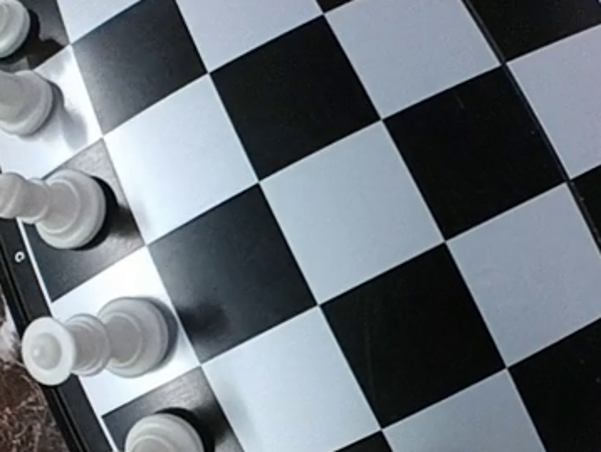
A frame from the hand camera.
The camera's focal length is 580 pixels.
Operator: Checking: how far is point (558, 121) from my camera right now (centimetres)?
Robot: 12.3 cm
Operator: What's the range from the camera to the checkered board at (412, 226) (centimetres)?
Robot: 12.6 cm
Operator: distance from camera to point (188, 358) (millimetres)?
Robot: 132 mm
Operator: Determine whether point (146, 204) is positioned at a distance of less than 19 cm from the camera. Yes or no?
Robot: yes
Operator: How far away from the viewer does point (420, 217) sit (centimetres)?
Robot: 12.6 cm
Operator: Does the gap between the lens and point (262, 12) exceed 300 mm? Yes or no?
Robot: no
